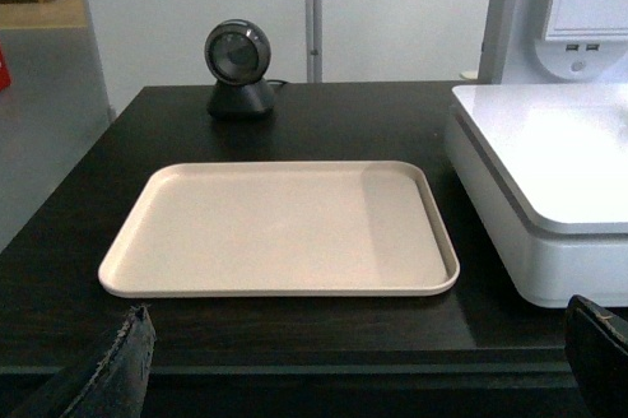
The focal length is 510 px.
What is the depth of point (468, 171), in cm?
50.8
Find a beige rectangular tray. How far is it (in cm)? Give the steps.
Pixel: (251, 228)
Opposite edges: (119, 230), (443, 227)
Size in pixels = √((443 − 119)² + (230 − 227)²) = 324 px
Actual size ≈ 30.4 cm
Depth = focal length × actual size / size in pixels = 510 × 30.4 / 324 = 47.9 cm
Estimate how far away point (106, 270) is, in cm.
43.4
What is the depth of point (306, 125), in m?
0.72
